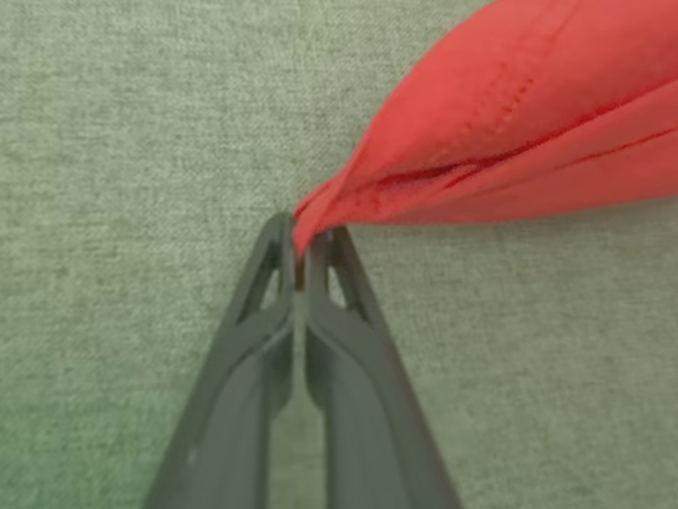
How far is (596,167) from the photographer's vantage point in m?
0.131

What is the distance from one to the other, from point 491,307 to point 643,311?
0.121ft

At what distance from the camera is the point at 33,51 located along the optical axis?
0.378 feet

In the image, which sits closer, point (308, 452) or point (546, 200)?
point (308, 452)

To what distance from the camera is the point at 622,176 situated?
134mm

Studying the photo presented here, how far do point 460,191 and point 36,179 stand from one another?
3.29 inches

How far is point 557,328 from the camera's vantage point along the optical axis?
0.128 metres

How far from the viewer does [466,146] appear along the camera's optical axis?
12.4 cm

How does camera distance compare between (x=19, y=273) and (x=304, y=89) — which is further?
(x=304, y=89)

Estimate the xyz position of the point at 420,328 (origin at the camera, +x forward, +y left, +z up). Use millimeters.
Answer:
(119, -16, -14)

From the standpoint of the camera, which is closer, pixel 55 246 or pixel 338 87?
pixel 55 246

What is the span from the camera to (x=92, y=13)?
0.122m

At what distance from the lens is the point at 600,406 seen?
0.415 ft

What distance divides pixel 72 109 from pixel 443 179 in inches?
3.00

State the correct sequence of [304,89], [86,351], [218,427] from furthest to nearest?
[304,89] → [86,351] → [218,427]

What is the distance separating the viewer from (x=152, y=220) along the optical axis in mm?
111

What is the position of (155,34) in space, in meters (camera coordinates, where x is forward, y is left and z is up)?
(0.124, 0.040, 0.048)

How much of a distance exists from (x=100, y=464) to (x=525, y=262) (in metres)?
0.091

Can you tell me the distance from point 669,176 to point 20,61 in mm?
141

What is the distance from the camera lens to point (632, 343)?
0.435ft

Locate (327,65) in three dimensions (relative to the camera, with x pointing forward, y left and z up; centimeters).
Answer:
(13.3, 0.3, 4.3)

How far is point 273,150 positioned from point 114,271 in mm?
40

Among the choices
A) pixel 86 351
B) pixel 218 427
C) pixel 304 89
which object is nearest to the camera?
pixel 218 427
